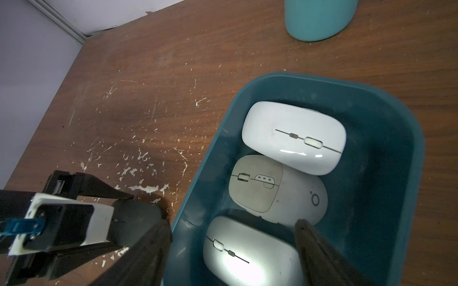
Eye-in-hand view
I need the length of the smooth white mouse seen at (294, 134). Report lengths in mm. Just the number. 104
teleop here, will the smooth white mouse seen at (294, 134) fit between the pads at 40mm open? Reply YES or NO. NO
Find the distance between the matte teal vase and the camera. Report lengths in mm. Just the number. 217
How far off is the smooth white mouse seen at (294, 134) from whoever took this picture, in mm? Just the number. 159
